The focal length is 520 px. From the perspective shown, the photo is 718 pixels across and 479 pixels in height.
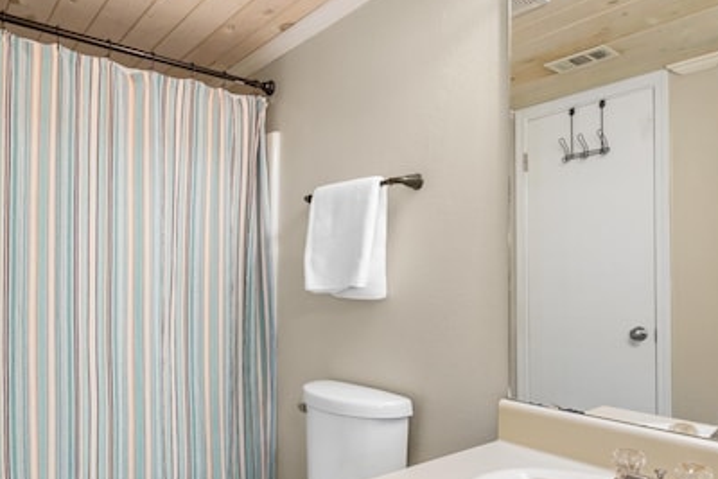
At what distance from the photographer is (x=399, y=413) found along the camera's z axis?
1461mm

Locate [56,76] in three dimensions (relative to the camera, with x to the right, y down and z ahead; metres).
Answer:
(-0.98, -0.52, 1.63)

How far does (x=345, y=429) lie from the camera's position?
1525 mm

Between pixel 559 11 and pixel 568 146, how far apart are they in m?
0.31

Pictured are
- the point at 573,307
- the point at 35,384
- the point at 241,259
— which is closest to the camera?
the point at 573,307

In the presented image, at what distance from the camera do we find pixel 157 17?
186 centimetres

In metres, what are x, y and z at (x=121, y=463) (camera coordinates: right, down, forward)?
(-0.81, 0.76, 1.65)

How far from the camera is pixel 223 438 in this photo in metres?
1.93

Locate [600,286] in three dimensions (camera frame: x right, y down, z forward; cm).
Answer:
(52, 11, 119)

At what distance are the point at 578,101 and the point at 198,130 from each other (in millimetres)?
1304

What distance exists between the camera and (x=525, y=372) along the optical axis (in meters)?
1.27

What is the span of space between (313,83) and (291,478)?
1.53m

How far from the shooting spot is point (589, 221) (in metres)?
1.21

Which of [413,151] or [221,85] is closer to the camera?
[413,151]

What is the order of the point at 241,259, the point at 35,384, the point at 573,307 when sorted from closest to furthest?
the point at 573,307, the point at 35,384, the point at 241,259

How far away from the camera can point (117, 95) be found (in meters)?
1.75

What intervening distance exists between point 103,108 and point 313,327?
1056 millimetres

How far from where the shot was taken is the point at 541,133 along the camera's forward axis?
1290mm

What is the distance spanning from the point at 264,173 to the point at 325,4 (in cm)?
66

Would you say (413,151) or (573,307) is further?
(413,151)

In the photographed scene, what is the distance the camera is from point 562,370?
1.22m

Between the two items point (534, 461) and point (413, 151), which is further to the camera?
point (413, 151)

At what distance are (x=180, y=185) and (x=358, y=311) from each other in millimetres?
806
